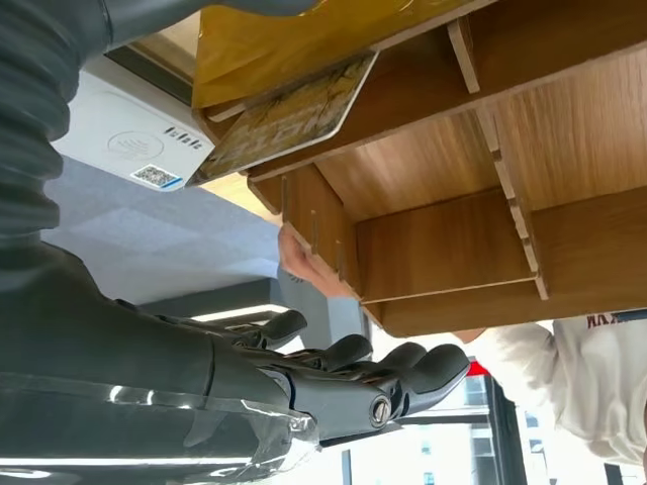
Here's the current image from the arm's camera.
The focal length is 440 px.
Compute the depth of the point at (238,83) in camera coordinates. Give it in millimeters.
Estimated at 172 millimeters.
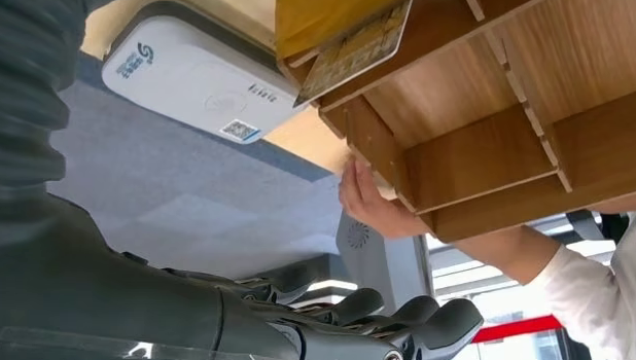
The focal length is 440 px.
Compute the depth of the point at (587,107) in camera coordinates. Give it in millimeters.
Estimated at 277 millimeters.
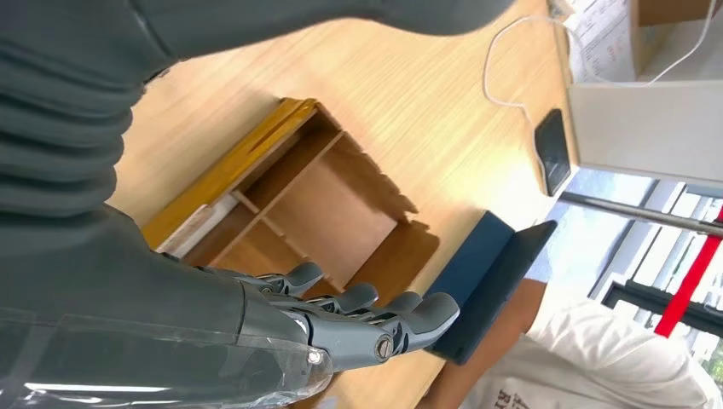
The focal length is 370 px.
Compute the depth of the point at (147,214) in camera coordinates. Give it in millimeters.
Estimated at 301 millimeters.
